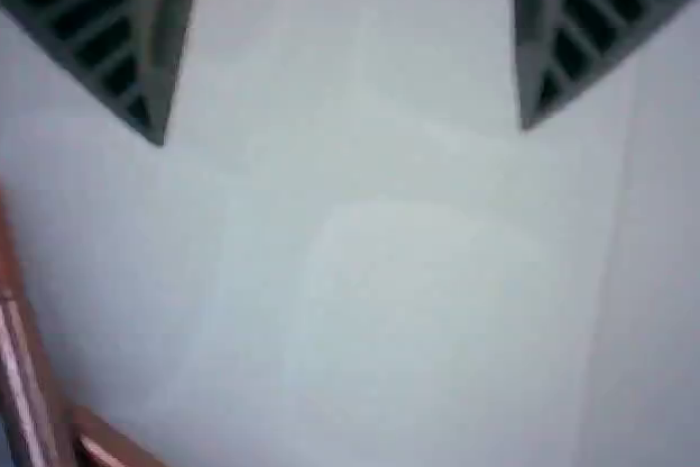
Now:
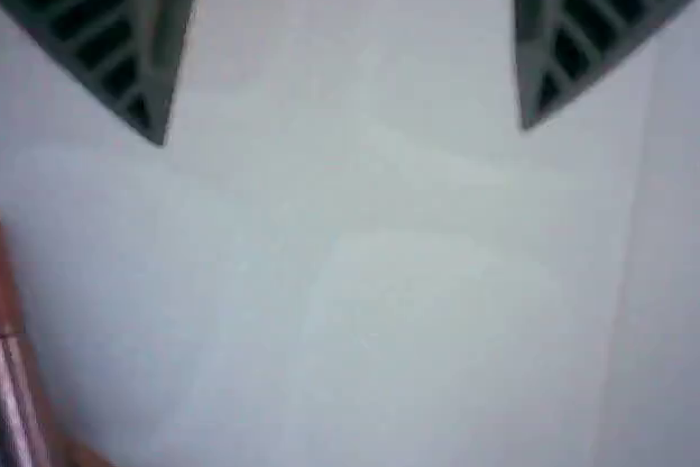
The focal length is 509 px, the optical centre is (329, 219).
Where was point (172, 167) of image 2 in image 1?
[174, 181]
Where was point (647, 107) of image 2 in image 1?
[642, 123]
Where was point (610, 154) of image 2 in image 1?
[607, 169]
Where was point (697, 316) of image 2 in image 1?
[694, 329]
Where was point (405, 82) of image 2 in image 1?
[404, 98]
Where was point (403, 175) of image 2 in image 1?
[402, 190]
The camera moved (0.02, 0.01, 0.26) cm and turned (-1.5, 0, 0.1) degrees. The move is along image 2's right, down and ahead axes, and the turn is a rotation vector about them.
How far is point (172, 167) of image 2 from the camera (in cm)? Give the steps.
Match in image 1: (174, 181)
Lens distortion: small
Without the rotation = (174, 181) rotated by (1.5, 0, -0.1) degrees = (174, 168)
Disparity in x = 174 - 172 = 2 px, too small to triangulate
Depth: about 20.8 cm
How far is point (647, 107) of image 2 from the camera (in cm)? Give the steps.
Match in image 1: (642, 123)
Lens distortion: small
Without the rotation = (642, 123) rotated by (1.5, 0, -0.1) degrees = (643, 109)
Disparity in x = 643 - 647 = -4 px, too small to triangulate
Depth: about 20.5 cm
